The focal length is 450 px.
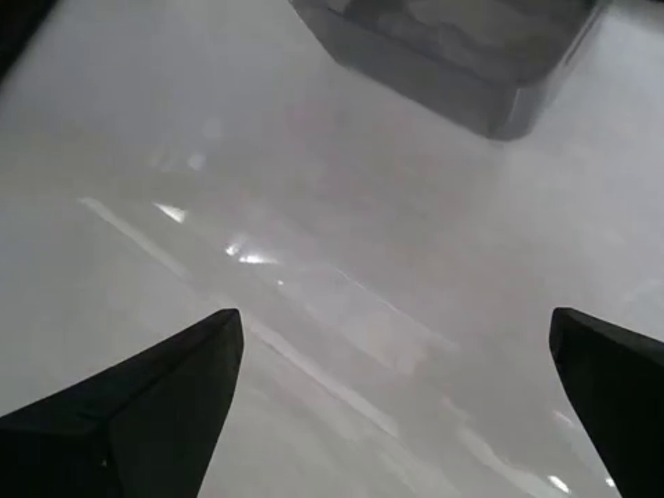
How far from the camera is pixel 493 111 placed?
0.861ft

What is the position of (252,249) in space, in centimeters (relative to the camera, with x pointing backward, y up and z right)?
(-34.6, -0.1, -6.0)

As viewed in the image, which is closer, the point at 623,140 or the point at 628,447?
the point at 628,447

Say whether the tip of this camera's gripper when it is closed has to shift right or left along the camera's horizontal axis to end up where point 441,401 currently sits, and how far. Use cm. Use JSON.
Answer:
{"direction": "right", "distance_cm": 5.3}

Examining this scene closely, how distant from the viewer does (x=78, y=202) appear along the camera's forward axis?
1.374 ft

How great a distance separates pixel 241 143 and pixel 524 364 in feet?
0.88

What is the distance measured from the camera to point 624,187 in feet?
0.88

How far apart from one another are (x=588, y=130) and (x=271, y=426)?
0.29m

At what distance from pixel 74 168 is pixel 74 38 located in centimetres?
15.0

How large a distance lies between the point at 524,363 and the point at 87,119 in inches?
17.11

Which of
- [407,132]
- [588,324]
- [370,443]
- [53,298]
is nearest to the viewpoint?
[588,324]

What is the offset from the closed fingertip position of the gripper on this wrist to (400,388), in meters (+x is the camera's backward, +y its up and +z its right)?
(-0.180, -0.071, 0.028)

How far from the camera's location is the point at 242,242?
35.1cm

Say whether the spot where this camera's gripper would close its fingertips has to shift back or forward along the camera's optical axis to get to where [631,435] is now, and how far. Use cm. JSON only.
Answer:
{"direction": "back", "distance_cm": 3.2}

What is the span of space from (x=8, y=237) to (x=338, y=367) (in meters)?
0.35

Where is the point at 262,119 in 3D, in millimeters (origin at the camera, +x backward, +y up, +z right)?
(-370, 105, -56)

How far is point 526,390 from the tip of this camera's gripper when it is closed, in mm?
197

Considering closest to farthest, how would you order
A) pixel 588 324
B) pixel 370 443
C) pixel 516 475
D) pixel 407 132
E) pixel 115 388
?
1. pixel 115 388
2. pixel 588 324
3. pixel 516 475
4. pixel 370 443
5. pixel 407 132

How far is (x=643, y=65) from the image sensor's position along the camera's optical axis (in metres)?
0.28

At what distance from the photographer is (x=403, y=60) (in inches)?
10.33

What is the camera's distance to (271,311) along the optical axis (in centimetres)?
33.0

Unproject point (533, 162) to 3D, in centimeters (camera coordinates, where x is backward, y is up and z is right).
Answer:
(-29.1, 5.7, 13.4)

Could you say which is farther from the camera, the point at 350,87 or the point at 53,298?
the point at 53,298

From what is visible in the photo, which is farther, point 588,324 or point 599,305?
point 599,305

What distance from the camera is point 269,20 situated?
0.39m

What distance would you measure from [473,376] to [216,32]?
359mm

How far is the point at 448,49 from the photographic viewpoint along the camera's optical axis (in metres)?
0.33
